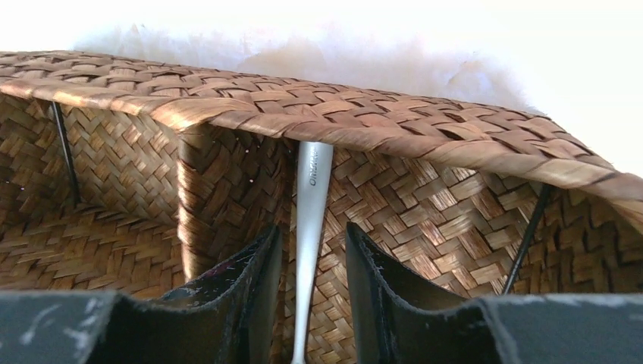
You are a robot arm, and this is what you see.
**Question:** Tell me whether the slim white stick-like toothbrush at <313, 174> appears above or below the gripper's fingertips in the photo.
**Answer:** Above.

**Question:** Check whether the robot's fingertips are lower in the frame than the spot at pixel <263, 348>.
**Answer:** No.

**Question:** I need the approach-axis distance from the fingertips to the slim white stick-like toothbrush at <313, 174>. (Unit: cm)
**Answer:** 2.2 centimetres.

